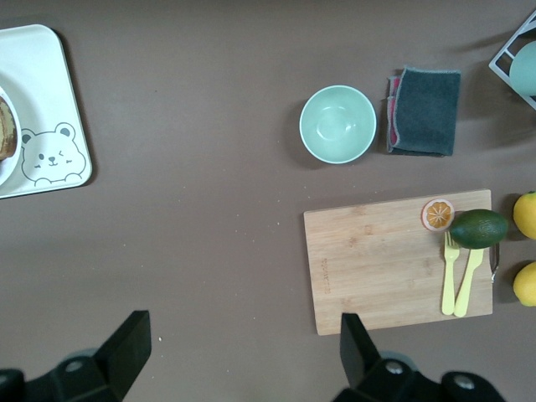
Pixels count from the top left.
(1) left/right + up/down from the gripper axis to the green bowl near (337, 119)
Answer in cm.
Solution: 12.7 centimeters right / 15.3 centimeters up.
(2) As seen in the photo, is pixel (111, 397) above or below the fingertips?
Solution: Below.
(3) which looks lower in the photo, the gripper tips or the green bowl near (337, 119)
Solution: The gripper tips.
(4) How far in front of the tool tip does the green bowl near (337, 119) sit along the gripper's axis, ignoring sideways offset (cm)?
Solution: 39.4 centimeters.
